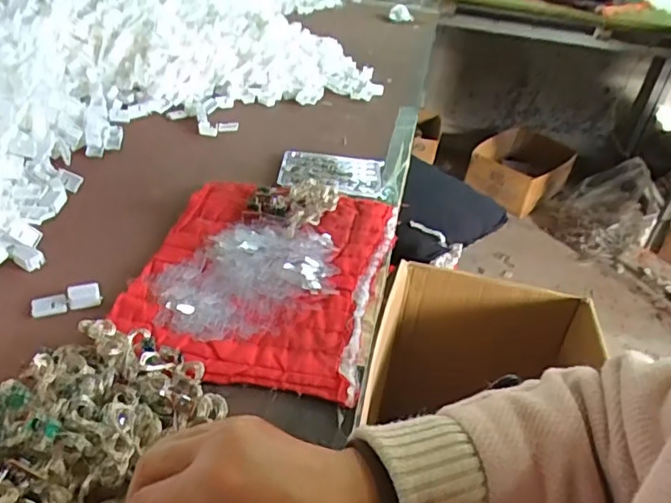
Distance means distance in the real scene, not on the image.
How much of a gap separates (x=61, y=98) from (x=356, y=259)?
463mm

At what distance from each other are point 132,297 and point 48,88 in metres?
0.377

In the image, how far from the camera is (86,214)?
24.41 inches

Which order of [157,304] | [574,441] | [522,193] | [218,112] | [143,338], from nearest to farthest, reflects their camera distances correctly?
[574,441] < [143,338] < [157,304] < [218,112] < [522,193]

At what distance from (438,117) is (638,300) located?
113.1 cm

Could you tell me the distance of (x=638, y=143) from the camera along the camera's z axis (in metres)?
2.390

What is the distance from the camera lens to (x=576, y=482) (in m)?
0.305

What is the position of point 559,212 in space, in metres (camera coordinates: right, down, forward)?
(0.855, -0.148, 2.142)

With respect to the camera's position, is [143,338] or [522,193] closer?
[143,338]

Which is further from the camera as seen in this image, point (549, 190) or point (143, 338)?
point (549, 190)

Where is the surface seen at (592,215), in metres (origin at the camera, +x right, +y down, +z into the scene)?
(0.926, -0.131, 2.020)

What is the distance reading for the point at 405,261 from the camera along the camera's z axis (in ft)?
3.135

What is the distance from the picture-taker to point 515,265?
1941mm

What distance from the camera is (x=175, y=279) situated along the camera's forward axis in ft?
1.712

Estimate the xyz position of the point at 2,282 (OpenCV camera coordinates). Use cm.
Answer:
(-30.3, 2.8, 51.3)

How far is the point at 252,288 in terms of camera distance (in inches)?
20.39

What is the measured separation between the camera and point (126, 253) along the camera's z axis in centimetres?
55.7

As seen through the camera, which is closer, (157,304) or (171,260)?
(157,304)

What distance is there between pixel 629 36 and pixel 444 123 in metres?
0.859

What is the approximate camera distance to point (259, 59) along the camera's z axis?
38.50 inches

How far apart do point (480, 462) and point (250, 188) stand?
17.86 inches

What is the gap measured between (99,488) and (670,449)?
31.3cm

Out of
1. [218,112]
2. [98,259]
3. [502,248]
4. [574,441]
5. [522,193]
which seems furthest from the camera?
[522,193]
